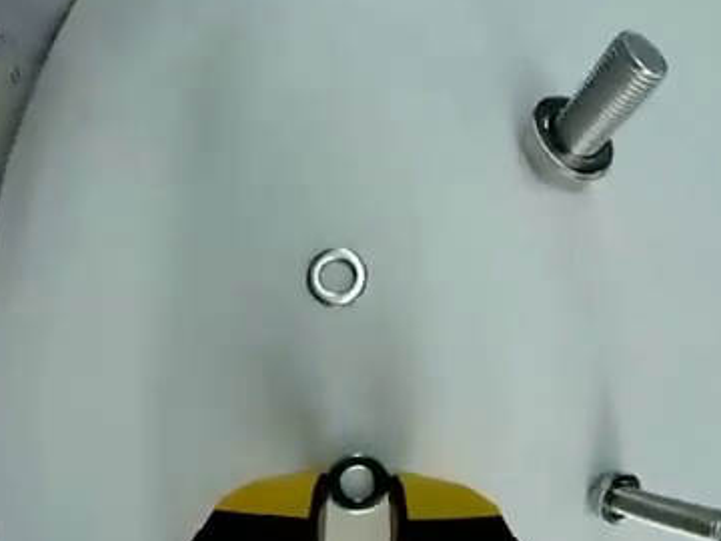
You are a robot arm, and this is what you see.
(1) If the large bolt at x=569, y=131 were nudged slightly to the right in the image, would the gap between it and the small washer at x=337, y=299 in the photo shrink? Format: JSON
Solution: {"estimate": "no"}
(2) Would a hand coming straight in from the right edge of the frame pass the large bolt at x=569, y=131's horizontal position before reaching the small washer at x=337, y=299's? Format: JSON
Solution: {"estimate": "yes"}
(3) Would rotating the camera to the left push the slim small bolt at x=621, y=499 further from the centre of view? Format: JSON
Solution: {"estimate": "yes"}
